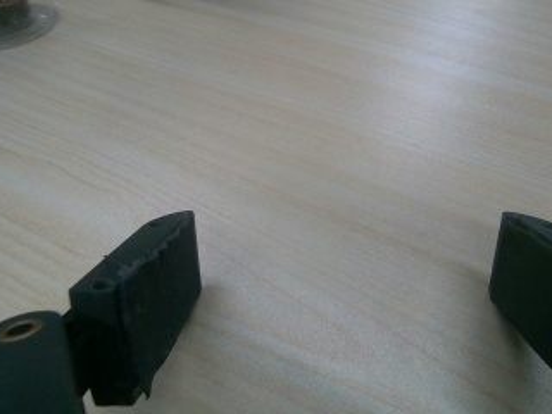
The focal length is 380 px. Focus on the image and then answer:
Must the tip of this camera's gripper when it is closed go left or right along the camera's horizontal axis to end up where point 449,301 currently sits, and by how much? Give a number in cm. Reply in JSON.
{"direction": "right", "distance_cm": 2.8}

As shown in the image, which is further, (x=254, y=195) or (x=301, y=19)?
(x=301, y=19)

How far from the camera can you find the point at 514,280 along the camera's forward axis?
0.076 meters

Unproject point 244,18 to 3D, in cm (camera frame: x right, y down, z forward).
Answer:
(-1.6, -9.7, 19.4)

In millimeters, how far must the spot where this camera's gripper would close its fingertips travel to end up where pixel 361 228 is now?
7

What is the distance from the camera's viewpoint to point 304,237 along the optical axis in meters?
0.112

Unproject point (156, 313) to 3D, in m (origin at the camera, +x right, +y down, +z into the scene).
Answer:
(-0.022, 0.019, 0.070)

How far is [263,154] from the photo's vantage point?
5.28 inches

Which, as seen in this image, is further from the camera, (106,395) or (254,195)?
(254,195)

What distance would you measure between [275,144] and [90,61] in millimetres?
101

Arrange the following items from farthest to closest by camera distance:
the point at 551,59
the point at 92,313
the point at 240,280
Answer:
the point at 551,59 → the point at 240,280 → the point at 92,313

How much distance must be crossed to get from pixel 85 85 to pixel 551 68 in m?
0.203

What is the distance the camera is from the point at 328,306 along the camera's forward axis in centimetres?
9.9

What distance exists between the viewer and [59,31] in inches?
7.62

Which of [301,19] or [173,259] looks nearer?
[173,259]

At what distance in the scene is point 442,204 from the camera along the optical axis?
0.380 feet

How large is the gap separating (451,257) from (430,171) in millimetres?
34

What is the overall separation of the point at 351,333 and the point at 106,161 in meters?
0.101

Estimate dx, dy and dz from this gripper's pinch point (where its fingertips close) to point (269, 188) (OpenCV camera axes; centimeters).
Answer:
(-2.1, -1.2, 1.3)

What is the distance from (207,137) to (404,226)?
0.255 feet

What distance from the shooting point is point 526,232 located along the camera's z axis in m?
0.072

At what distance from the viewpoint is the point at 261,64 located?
16.8 cm

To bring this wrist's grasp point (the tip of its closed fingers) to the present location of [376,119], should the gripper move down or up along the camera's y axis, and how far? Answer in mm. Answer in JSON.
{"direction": "up", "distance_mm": 40}

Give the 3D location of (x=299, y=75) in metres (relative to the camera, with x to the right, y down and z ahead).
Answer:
(0.010, -0.057, 0.162)

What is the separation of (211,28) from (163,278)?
0.155 metres

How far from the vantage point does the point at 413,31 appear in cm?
17.8

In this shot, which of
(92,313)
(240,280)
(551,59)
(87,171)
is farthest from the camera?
(551,59)
